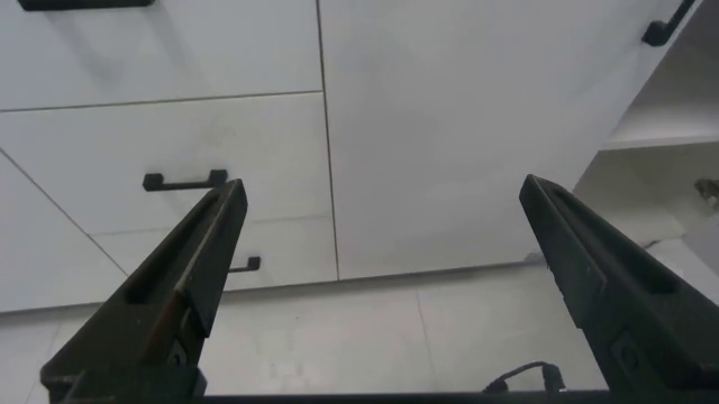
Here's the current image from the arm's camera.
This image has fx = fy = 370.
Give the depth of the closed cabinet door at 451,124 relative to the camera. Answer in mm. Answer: roughly 474 millimetres
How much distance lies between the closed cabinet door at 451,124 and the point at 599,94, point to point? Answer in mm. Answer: roughly 192 millimetres
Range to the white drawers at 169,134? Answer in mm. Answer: roughly 437 millimetres
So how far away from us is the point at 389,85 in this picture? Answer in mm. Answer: roughly 419 millimetres
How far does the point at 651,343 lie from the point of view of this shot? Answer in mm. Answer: roughly 72 millimetres
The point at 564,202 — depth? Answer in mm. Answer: roughly 109 millimetres
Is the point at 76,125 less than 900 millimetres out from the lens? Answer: yes
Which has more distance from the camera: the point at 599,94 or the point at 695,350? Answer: the point at 599,94
